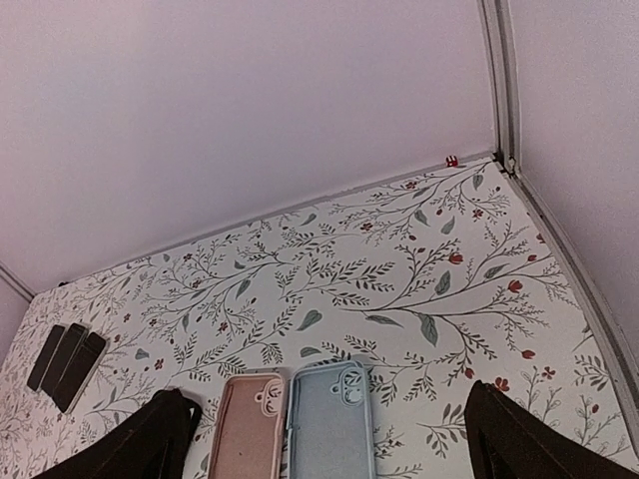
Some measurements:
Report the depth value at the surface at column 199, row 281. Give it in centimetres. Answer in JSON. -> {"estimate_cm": 48.1}
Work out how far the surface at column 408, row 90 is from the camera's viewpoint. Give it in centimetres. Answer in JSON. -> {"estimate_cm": 41.2}
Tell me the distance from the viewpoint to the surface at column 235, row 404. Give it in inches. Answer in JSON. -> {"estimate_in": 12.5}
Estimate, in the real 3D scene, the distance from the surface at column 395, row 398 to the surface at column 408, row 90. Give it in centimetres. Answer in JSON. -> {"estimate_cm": 36.8}
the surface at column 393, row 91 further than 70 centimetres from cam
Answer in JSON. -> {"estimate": false}
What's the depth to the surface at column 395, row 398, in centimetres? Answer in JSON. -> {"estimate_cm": 27.4}
